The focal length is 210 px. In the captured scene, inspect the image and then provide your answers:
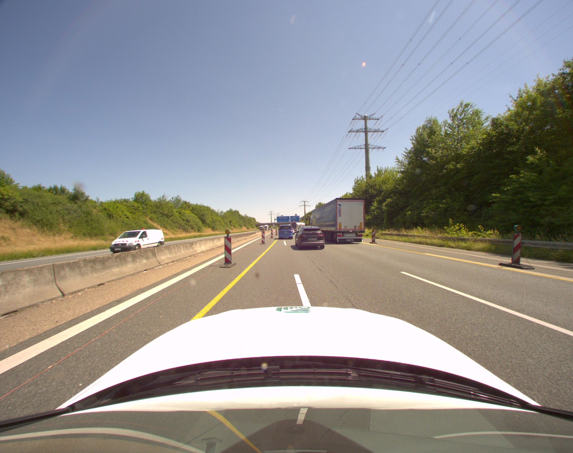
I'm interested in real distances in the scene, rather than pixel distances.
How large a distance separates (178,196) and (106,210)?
39.8 meters

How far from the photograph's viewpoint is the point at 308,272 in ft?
23.3

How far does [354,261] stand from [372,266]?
140 centimetres

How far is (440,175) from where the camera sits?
985 inches

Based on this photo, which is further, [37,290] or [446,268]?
[446,268]

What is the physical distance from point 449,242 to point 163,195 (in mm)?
61706

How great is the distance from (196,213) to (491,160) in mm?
79495

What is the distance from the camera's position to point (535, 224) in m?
13.6

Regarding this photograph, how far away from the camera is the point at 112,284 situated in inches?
238

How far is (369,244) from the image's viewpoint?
57.9ft

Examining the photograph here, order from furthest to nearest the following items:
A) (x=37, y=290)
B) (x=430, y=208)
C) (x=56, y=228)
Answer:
(x=56, y=228) > (x=430, y=208) > (x=37, y=290)

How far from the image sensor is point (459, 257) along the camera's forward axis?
32.2 feet

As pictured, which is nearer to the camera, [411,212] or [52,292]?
[52,292]

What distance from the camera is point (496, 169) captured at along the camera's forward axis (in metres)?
17.3

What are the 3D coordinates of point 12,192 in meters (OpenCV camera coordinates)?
(-32.09, -3.71, 24.73)

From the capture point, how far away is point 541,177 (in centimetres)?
1294

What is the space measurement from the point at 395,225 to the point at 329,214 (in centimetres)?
1284

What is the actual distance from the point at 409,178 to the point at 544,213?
18.8 m

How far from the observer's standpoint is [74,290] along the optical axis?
527 centimetres

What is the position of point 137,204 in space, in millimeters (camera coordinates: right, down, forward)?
(-32275, -4247, 45239)

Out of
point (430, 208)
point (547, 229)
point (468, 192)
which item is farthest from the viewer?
point (430, 208)

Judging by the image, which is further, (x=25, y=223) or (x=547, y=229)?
(x=25, y=223)

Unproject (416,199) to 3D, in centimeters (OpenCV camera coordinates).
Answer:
(1582, -322, 2695)
